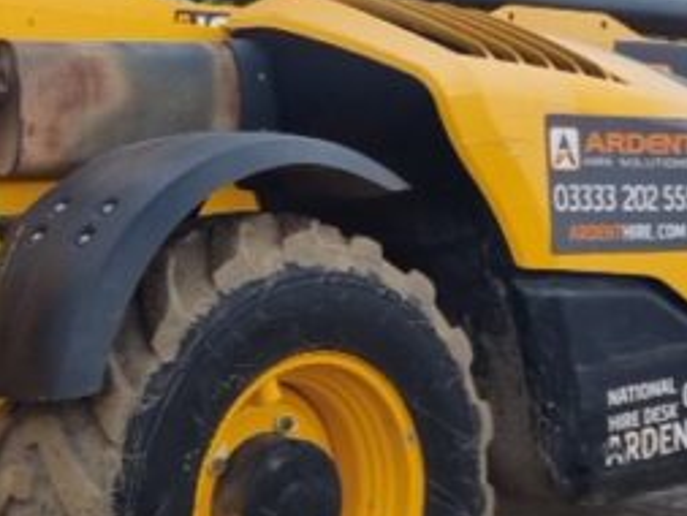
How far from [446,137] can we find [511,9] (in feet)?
3.23

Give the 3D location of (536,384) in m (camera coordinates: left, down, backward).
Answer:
(-0.41, 0.27, -4.42)

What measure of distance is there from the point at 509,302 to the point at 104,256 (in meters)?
1.13

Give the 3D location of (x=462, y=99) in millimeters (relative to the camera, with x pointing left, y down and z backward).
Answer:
(-244, -325, -4210)

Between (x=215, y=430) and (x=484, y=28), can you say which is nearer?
(x=215, y=430)

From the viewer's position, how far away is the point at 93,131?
4.09 m

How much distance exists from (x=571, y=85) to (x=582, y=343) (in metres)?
0.56

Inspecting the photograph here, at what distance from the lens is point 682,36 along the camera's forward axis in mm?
5825

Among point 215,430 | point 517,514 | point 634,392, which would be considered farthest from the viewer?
point 517,514

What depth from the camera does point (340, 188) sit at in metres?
4.10

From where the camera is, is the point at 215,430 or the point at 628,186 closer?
the point at 215,430

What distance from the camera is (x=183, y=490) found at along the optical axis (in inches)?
145

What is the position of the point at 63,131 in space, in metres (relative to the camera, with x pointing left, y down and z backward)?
(0.55, -0.25, -4.05)

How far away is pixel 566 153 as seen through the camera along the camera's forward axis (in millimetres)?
4397

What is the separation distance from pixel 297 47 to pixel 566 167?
627 mm

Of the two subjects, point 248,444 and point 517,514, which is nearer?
point 248,444

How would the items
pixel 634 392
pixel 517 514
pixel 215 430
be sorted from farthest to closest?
pixel 517 514
pixel 634 392
pixel 215 430

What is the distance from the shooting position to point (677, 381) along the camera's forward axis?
4628 millimetres

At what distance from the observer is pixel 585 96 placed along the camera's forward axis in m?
4.49

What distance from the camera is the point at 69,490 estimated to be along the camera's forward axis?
357 cm

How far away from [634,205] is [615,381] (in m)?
0.40

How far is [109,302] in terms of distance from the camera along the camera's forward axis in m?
3.56

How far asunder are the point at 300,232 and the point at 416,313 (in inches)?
11.6
